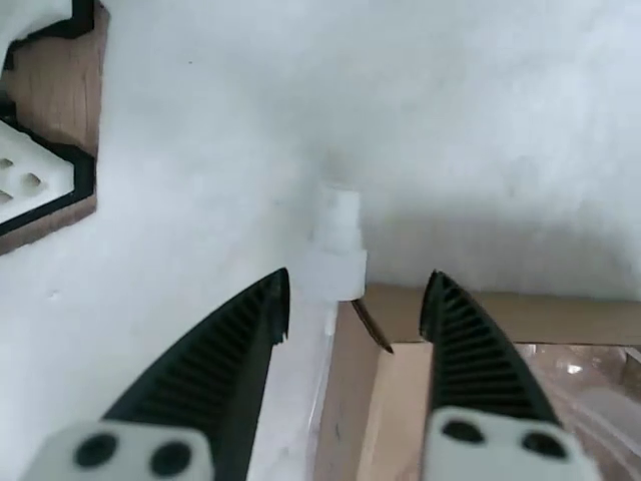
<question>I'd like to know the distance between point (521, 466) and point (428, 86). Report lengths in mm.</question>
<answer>I'd say 154 mm.</answer>
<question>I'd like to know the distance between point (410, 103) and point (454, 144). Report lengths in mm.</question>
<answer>I'd say 27 mm.</answer>
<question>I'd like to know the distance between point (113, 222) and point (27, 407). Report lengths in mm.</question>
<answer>I'd say 86 mm.</answer>
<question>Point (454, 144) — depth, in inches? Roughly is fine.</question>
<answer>I'd say 8 in.</answer>
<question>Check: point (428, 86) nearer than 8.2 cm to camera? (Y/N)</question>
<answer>N</answer>
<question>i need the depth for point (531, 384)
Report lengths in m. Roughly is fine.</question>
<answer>About 0.09 m.</answer>
